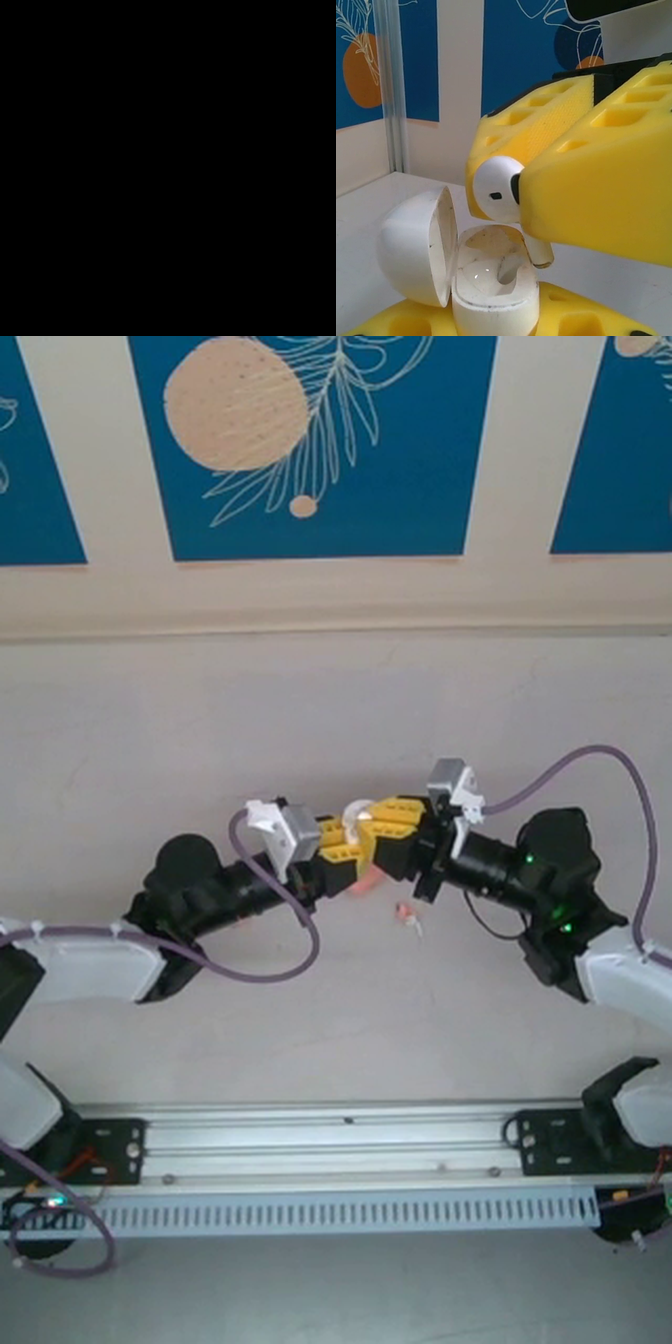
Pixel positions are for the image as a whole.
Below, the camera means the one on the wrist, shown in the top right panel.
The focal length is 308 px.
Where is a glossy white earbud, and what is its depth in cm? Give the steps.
Position in the image: (494, 188)
Opposite edges: (494, 220), (499, 157)
Size in the image = √((499 - 494)² + (220 - 157)²) = 63 px
Actual size ≈ 1.5 cm
Distance from the camera = focal length × actual size / size in the image = 308 × 1.5 / 63 = 7.3 cm
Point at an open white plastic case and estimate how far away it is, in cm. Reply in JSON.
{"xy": [491, 292], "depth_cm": 6.8}
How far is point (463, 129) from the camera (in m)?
0.729
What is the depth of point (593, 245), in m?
0.063
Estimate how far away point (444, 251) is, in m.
0.075
